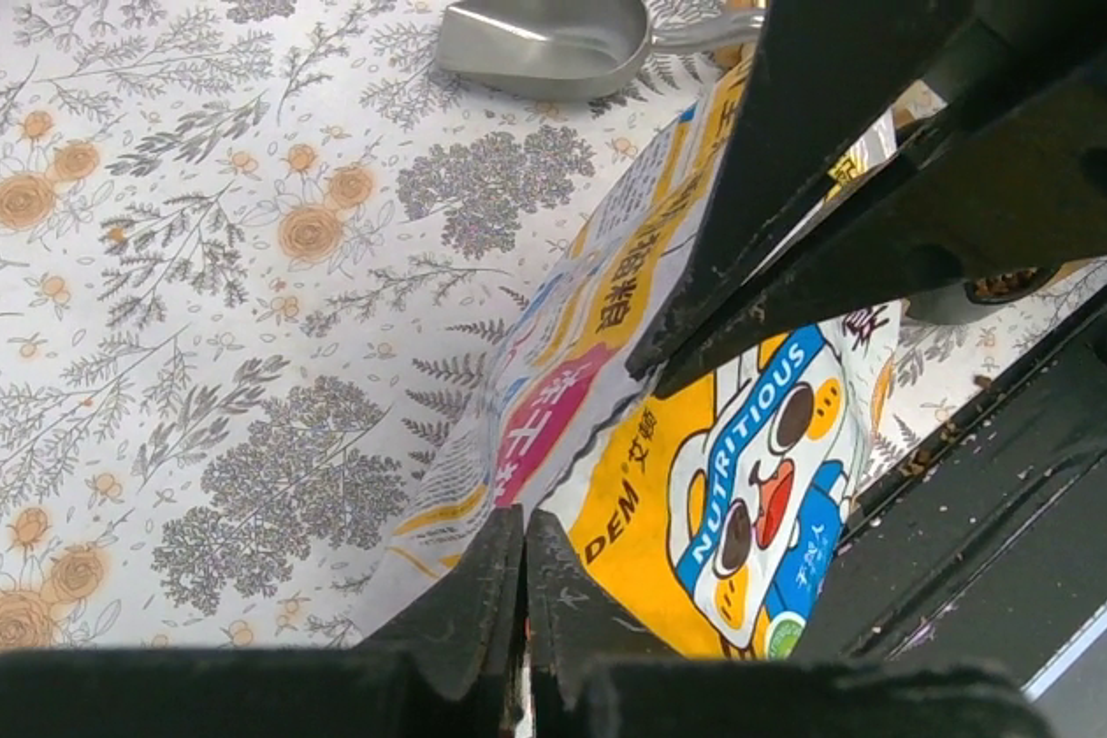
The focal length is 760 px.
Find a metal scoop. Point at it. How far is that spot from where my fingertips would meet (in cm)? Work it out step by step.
Where the fingertips would meet: pixel (523, 525), depth ~ 14.9 cm
Metal scoop: pixel (554, 51), depth ~ 51.9 cm
Ahead = object depth - fingertip depth = 51.9 - 14.9 = 37.0 cm
Right of the fingertips ~ 1.6 cm
Down from the fingertips ~ -28.0 cm
Distance = sqrt(ahead**2 + right**2 + down**2) = sqrt(37.0**2 + 1.6**2 + (-28.0)**2) = 46.4 cm
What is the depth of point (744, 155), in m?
0.108
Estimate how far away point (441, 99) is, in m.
0.509
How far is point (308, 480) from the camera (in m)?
0.433
